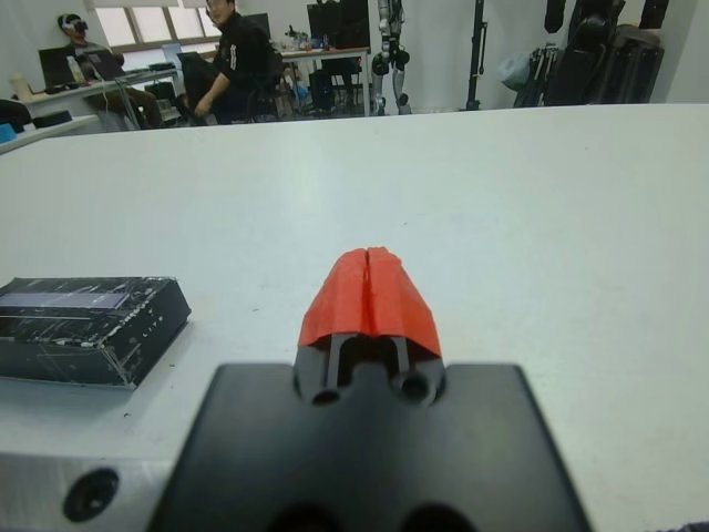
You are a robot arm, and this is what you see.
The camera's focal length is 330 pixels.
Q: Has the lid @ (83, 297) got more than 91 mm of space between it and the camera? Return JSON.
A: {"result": true}
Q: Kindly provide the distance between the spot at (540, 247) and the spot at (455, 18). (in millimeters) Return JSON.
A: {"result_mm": 2759}
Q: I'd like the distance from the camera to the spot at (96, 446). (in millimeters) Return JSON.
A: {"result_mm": 130}
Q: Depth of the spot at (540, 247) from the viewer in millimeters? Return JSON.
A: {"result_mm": 226}
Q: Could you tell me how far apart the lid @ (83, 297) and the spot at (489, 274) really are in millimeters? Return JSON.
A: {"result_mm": 224}
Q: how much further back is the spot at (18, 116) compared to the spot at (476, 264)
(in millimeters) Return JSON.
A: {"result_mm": 680}
